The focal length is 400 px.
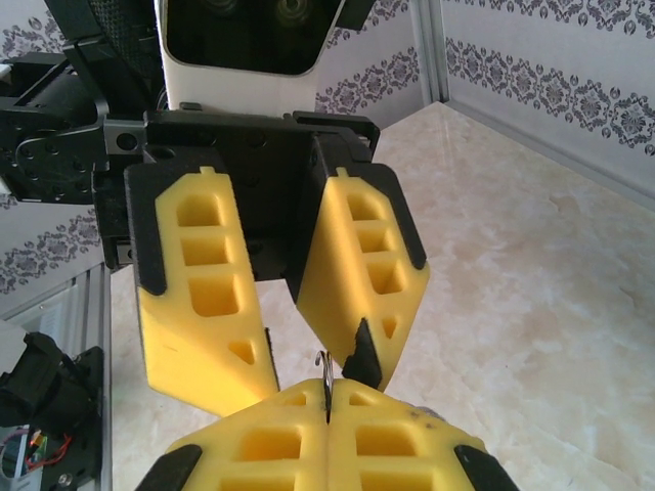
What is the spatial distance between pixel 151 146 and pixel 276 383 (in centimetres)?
7.5

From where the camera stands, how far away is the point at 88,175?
0.645 feet

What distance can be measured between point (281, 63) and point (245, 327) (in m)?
0.08

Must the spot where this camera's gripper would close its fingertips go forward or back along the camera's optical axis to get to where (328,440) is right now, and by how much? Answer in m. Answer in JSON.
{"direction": "back", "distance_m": 0.028}

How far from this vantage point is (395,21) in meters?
0.72

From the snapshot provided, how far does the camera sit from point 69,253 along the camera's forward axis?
0.72 meters

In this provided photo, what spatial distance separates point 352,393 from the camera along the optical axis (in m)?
0.08

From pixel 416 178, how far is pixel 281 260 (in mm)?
526

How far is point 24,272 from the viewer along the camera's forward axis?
2.331 ft

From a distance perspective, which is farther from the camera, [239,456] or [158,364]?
[158,364]

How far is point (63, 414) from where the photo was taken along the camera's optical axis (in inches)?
18.93

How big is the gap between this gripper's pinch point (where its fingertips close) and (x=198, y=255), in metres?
0.05

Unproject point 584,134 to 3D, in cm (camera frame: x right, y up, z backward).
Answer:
(36.3, 16.3, -56.2)

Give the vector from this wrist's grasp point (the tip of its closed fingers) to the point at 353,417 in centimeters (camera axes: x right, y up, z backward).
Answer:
(0.4, 0.5, 2.1)

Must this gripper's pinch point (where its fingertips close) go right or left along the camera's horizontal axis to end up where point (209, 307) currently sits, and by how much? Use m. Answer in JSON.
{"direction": "left", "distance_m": 0.030}

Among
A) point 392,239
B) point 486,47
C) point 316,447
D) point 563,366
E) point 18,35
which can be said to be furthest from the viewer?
point 486,47

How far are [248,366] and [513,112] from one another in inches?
28.16

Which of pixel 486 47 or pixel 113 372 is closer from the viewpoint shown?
pixel 113 372

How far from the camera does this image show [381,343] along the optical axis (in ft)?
0.34

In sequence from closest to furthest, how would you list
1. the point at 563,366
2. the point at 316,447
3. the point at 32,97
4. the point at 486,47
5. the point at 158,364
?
the point at 316,447, the point at 158,364, the point at 32,97, the point at 563,366, the point at 486,47

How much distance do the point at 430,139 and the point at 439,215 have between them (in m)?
0.20

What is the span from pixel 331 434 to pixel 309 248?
8.2 centimetres

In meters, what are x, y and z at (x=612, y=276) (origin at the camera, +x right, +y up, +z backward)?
(0.312, -0.029, -0.436)

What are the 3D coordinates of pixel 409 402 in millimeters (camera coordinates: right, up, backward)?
(84, -157, -412)

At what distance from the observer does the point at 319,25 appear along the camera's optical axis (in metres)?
0.12

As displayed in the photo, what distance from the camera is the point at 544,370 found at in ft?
1.29

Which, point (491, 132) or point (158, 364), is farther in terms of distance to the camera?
point (491, 132)
